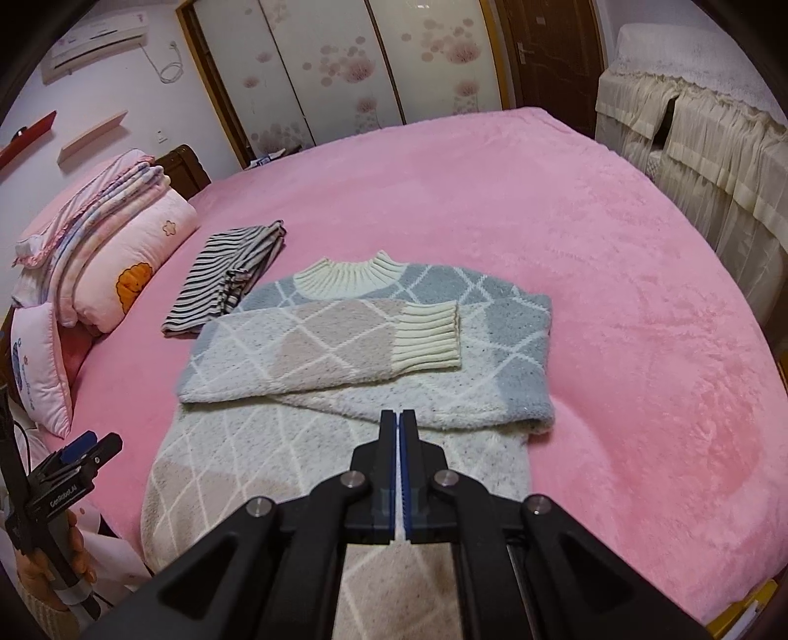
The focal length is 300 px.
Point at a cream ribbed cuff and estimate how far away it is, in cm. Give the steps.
Pixel: (428, 330)
Edge pixels: (394, 339), (458, 336)
Size in pixels = sqrt((458 - 394)^2 + (339 - 336)^2) = 64 px
Actual size: about 6.5 cm
Distance = focal length * actual size / size in pixels = 300 * 6.5 / 64 = 30.5 cm
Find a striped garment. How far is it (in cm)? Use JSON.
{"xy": [236, 256], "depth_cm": 52.3}
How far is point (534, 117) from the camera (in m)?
0.898
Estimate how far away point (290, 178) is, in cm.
102.7
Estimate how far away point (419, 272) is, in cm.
39.6
